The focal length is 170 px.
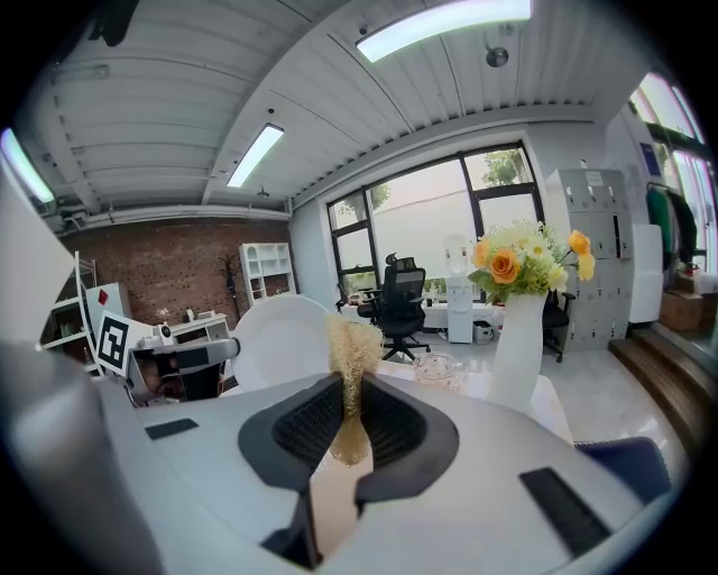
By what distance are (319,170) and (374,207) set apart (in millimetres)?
1166

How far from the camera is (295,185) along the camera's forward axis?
9.505 ft

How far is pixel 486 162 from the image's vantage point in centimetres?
159.4

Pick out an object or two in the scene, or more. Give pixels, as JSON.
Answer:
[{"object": "scrubber", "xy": [356, 361]}, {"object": "plate", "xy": [278, 338]}]

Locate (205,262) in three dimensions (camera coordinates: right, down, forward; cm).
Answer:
(-260.9, -50.7, 238.4)

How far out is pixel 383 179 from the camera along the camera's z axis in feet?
8.367

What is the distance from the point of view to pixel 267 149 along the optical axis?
54.73 inches

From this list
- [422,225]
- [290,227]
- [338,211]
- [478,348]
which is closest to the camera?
[478,348]

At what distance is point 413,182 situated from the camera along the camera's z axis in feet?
7.595

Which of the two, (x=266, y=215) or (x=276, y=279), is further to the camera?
(x=276, y=279)

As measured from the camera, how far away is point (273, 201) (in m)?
3.336

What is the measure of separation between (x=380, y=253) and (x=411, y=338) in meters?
1.535

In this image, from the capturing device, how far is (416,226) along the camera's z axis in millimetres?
2455

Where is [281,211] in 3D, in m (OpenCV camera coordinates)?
(-1.697, -1.829, 3.512)

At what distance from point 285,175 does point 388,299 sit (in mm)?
2677

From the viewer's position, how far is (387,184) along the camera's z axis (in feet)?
8.451

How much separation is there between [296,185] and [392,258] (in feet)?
7.757

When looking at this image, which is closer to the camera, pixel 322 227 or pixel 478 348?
pixel 478 348
